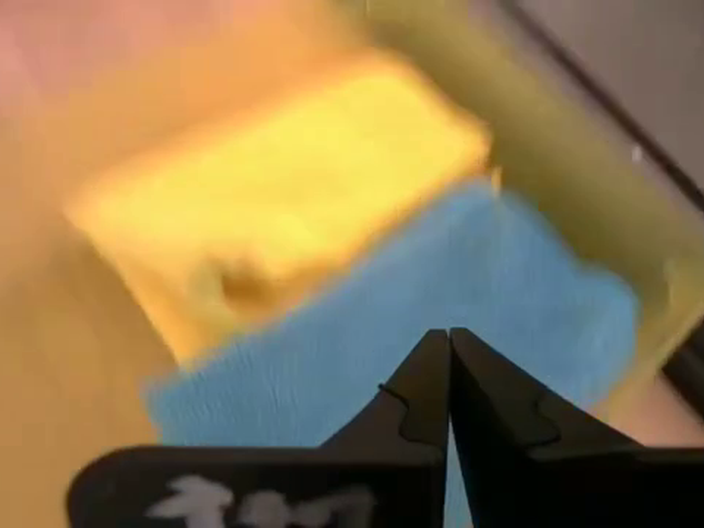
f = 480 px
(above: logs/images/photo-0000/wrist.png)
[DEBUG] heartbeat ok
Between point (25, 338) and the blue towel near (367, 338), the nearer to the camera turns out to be the blue towel near (367, 338).
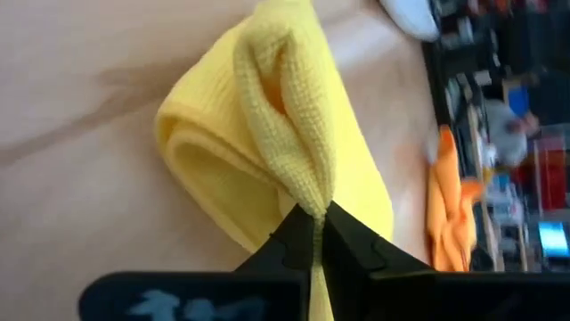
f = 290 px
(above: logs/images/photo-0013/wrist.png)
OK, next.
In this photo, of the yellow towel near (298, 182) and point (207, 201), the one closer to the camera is the yellow towel near (298, 182).
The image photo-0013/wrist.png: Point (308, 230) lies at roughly 3.1 inches from the camera.
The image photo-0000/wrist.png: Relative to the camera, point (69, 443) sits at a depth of 7.0 inches.
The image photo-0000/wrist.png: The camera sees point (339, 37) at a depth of 10.5 inches.
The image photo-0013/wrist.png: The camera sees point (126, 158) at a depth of 4.8 inches.
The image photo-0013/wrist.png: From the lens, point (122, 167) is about 4.7 inches away.
